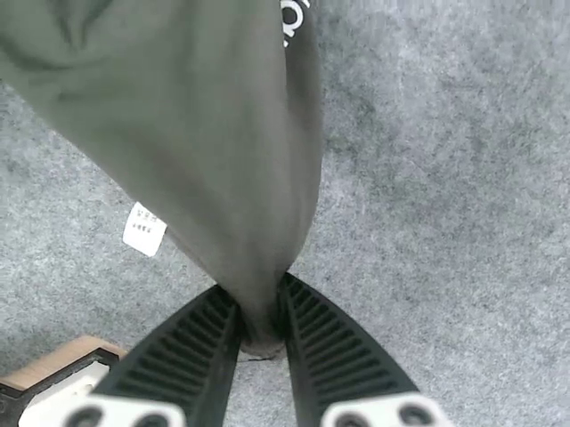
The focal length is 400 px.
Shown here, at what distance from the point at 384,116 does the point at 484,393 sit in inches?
8.41

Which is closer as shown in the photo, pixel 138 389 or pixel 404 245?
pixel 138 389

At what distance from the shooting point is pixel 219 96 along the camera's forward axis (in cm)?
14.7

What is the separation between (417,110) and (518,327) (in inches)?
6.67

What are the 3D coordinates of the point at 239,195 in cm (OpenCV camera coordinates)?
(-2.0, -0.7, 14.3)

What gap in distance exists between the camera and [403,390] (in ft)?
0.269

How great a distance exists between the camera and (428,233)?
0.833 feet

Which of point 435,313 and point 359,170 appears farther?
point 435,313

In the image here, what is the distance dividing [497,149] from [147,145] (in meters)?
0.201

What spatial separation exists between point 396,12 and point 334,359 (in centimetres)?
19.5

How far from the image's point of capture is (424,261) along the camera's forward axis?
259 millimetres

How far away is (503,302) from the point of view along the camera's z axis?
27.3 centimetres

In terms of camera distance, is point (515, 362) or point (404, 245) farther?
point (515, 362)

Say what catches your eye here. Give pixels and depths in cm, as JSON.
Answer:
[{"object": "small white label", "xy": [143, 228], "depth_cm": 23.2}]

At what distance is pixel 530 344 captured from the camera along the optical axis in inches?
11.19

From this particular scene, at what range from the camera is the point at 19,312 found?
24.0 cm

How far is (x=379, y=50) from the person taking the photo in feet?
0.730

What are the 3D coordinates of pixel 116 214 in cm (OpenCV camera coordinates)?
(-10.2, 0.1, 23.1)
